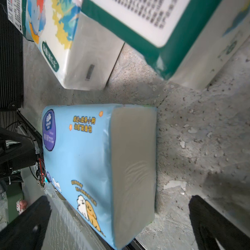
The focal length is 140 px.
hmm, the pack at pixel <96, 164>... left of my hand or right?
left
